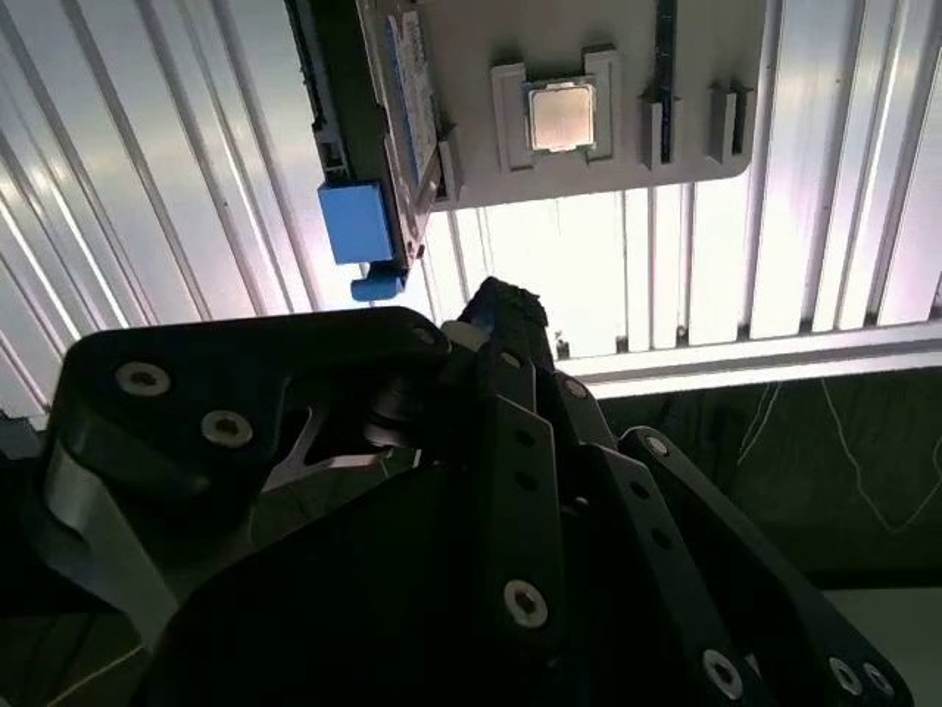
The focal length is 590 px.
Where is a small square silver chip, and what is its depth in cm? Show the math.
Pixel: (561, 106)
Endpoints: (561, 83), (561, 150)
Size in pixels = 150 - 83 = 67 px
True size ≈ 3.3 cm
Depth = focal length · true size / size in pixels = 590 · 3.3 / 67 = 29.1 cm
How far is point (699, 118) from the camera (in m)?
0.31
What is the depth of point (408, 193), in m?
0.21
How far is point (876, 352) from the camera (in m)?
0.39
